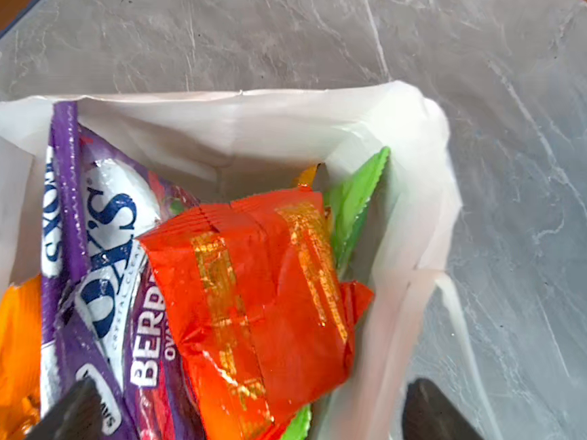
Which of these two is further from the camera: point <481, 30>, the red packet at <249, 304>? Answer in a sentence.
Of point <481, 30> and the red packet at <249, 304>, the more remote from the camera is point <481, 30>.
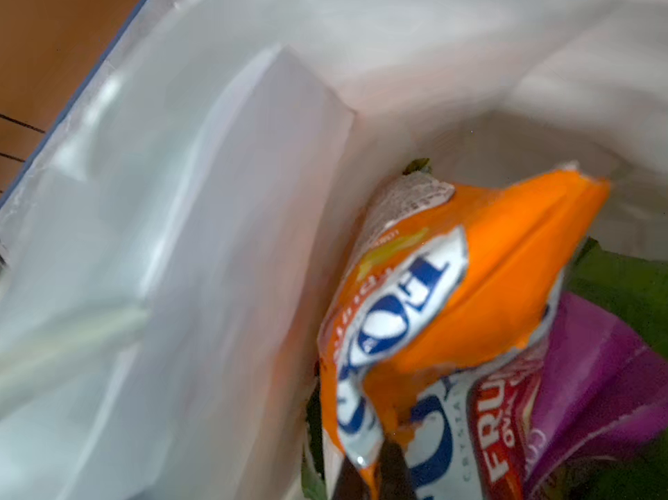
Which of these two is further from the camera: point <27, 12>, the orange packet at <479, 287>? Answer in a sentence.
Of point <27, 12> and the orange packet at <479, 287>, the more remote from the camera is point <27, 12>.
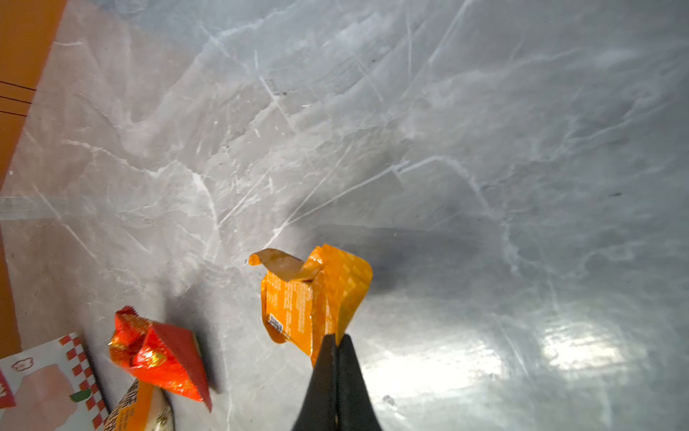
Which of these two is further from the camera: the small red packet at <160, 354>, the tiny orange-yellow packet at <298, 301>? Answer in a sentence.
Of the small red packet at <160, 354> and the tiny orange-yellow packet at <298, 301>, the more remote from the camera is the small red packet.
